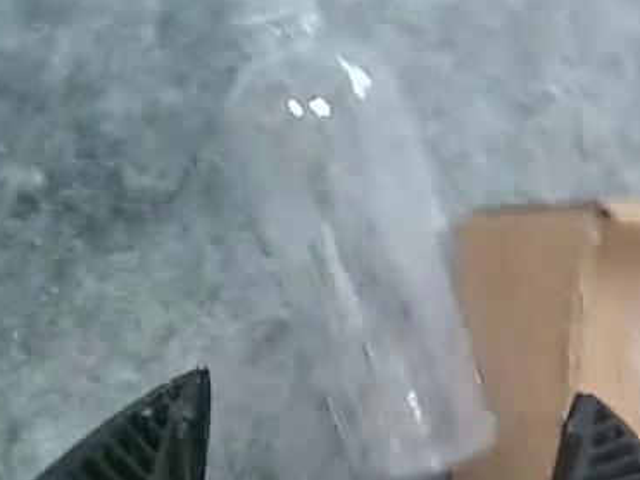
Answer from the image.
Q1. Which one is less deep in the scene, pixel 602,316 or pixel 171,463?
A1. pixel 171,463

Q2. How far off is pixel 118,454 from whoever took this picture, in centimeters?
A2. 10.8 cm

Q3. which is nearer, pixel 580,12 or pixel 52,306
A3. pixel 52,306

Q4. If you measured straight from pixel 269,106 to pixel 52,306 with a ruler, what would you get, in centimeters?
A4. 7.1 cm

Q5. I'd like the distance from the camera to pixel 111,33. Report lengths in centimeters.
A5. 18.1 cm

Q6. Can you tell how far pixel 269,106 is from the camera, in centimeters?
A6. 19.5 cm

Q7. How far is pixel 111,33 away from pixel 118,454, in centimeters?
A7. 10.9 cm

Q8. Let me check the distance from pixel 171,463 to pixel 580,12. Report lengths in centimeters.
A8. 18.4 cm

